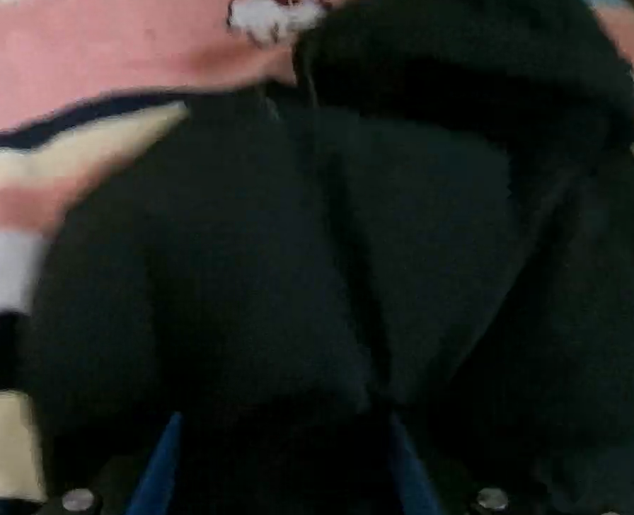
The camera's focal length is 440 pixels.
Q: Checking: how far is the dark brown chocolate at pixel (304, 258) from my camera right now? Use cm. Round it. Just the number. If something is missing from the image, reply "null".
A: null
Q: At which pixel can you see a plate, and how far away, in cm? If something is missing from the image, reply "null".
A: null
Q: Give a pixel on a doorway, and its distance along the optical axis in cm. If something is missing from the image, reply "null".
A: null
